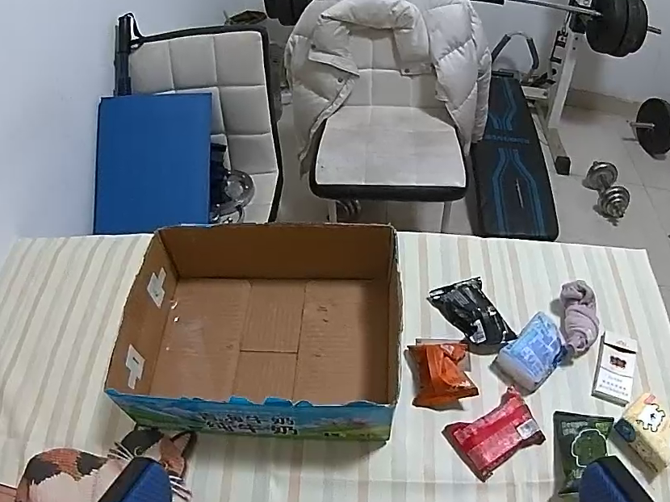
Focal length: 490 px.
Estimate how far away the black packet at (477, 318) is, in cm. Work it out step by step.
Physical span ≈ 11.4 cm
Edges: (449, 285), (501, 347)
Span in the image = √((501 - 449)² + (347 - 285)²) = 81 px
Distance from the camera = focal length × physical span / span in the image = 490 × 11.4 / 81 = 69.0 cm
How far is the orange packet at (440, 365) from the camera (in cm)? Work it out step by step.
Physical span ≈ 8.4 cm
Edges: (437, 340), (447, 407)
Span in the image = √((447 - 437)² + (407 - 340)²) = 68 px
Distance from the camera = focal length × physical span / span in the image = 490 × 8.4 / 68 = 60.5 cm
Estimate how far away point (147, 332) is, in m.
0.60
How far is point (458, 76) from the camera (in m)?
1.31
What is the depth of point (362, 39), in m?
1.29
